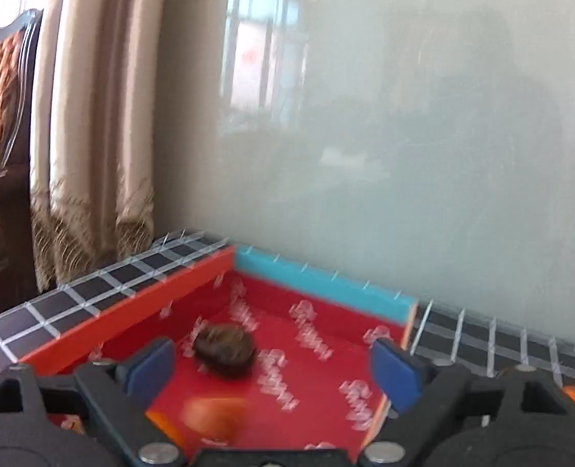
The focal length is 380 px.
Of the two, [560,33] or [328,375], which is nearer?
[328,375]

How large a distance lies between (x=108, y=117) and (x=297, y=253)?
0.35m

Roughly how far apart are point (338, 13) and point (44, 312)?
47.1 centimetres

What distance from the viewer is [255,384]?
0.26 metres

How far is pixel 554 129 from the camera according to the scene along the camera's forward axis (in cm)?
34.1

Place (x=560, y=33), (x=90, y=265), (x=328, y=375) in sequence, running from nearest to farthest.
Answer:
(x=328, y=375), (x=560, y=33), (x=90, y=265)

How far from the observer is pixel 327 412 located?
0.24 metres

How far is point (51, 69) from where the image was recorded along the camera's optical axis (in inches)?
17.65

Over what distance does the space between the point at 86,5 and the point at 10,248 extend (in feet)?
1.45

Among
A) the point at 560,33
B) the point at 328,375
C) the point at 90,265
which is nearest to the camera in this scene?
the point at 328,375

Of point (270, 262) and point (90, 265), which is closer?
point (270, 262)

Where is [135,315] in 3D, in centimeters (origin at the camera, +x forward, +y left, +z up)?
(24.0, 10.3, -5.5)

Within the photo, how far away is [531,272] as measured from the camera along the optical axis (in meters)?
0.39

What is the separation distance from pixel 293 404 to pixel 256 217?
33.9 centimetres

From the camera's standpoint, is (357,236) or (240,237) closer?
(357,236)

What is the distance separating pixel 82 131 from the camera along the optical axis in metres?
0.48

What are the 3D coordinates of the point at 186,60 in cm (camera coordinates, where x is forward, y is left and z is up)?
(53.8, 15.4, 27.2)

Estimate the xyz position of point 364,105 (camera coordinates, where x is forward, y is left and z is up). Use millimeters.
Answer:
(442, -94, 156)

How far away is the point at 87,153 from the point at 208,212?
20.9 centimetres

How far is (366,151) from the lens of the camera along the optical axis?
45.5 cm

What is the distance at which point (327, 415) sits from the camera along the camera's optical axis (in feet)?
0.77

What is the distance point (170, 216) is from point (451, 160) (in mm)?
446

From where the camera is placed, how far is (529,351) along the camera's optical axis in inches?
12.99
